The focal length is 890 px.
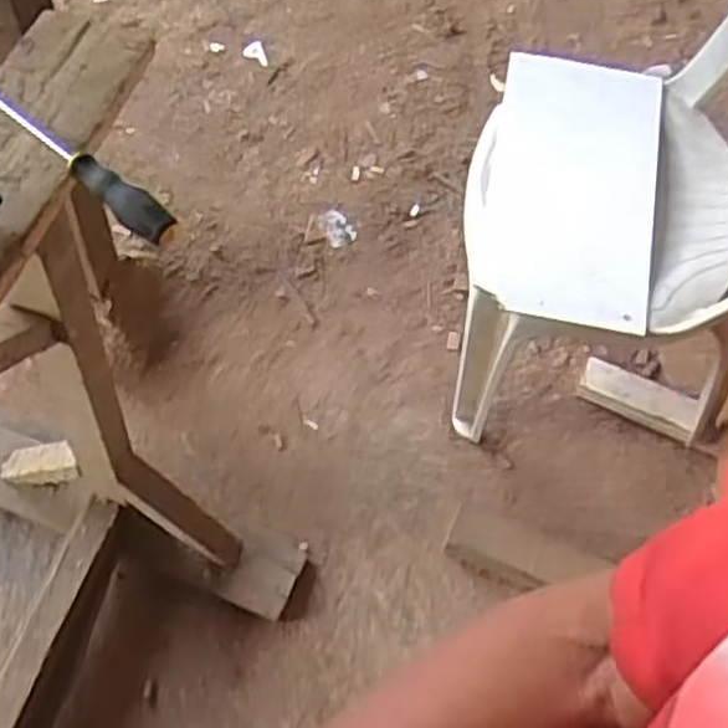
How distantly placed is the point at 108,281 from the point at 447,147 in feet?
2.551

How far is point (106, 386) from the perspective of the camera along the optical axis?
1.033 meters

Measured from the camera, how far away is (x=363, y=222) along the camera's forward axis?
1710 mm

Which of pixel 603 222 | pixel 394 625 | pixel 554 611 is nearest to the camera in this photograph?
pixel 554 611

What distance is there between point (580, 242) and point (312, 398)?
57.8 cm

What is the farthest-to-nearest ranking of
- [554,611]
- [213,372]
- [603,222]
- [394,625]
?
[213,372]
[394,625]
[603,222]
[554,611]

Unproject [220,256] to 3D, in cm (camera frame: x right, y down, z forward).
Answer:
(-26.9, -20.1, 164.6)

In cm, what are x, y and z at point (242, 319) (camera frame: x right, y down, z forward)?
(-22.2, -8.1, 161.6)

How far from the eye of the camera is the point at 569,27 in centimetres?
226.5

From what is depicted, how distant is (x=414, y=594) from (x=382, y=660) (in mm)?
107

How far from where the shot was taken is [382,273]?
1.672 meters

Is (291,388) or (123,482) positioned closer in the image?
(123,482)

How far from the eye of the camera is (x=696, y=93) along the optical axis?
4.331ft

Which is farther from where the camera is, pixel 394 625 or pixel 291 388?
pixel 291 388

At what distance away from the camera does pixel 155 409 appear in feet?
4.925

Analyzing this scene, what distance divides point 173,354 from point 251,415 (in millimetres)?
183

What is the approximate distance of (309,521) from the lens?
1437mm

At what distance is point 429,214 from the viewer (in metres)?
1.738

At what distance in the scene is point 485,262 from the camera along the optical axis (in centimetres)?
116.9

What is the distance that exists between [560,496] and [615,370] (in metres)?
0.263

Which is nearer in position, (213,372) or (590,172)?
(590,172)

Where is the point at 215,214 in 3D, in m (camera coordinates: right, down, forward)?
(-0.285, -0.287, 1.681)

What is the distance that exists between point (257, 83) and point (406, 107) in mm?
328
